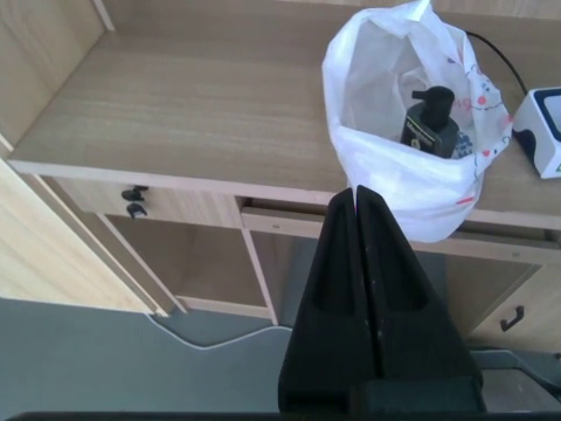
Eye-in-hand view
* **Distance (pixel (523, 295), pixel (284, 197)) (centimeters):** 50.9
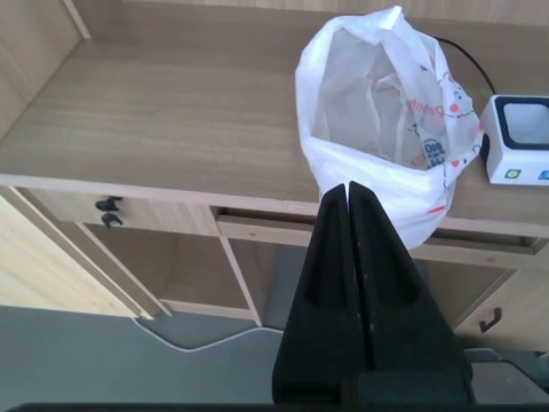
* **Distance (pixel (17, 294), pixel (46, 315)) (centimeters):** 19.3
